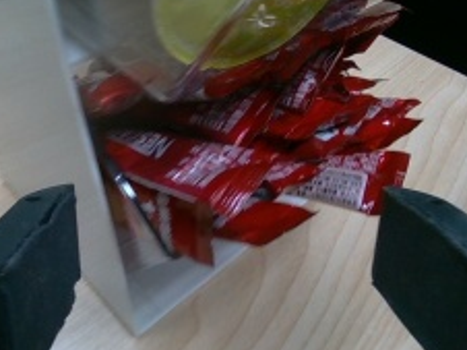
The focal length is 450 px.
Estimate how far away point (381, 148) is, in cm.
16.1
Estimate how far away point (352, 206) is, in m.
0.154
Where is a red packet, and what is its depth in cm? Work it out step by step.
Position in the image: (356, 175)
Edges: (306, 183), (401, 183)
Apparent span = 401 - 306 = 95 px
True span ~ 3.2 cm
Depth = focal length * true span / apparent span = 450 * 3.2 / 95 = 15.2 cm
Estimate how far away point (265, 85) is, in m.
0.142
